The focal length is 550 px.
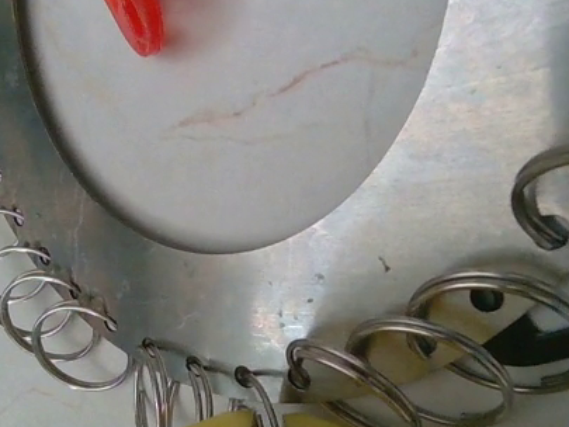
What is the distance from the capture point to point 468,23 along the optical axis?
71 millimetres

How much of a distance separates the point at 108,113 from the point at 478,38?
0.068 metres

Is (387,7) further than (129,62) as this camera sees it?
No

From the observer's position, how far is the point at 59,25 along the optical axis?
109 millimetres

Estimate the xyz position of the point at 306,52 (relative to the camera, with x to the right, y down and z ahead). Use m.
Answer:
(0.003, -0.024, 0.083)

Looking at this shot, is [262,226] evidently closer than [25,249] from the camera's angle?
Yes

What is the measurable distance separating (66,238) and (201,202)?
0.119 ft

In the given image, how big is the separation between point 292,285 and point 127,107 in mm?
46

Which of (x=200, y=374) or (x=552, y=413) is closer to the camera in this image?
(x=552, y=413)

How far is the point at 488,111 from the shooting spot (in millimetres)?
72

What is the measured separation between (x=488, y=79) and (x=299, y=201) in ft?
0.106

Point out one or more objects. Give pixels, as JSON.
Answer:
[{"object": "keyring", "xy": [416, 326]}]

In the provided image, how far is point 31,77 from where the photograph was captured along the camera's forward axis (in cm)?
11.5

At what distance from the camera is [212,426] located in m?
0.082

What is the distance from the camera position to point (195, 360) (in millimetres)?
104

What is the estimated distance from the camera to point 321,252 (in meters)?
0.087

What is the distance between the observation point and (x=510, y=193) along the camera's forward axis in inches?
2.82

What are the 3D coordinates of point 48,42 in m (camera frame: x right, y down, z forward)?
(-0.048, -0.035, 0.111)
